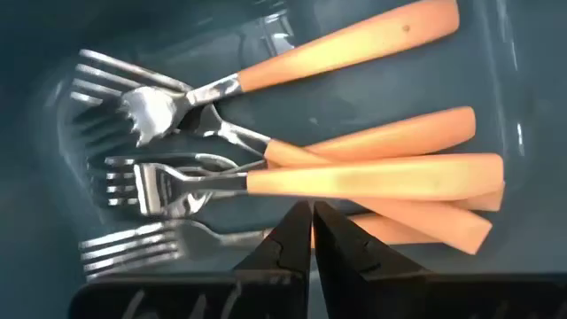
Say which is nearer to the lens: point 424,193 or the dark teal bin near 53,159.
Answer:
Point 424,193.
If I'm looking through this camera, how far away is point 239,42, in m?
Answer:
Approximately 0.140 m.
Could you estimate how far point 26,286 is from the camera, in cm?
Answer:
Approximately 14.9 cm.
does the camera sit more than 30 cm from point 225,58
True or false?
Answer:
False.
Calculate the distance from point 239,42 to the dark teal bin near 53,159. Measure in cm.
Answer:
Approximately 11.3 cm.
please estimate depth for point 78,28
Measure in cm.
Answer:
Approximately 12.8 cm.
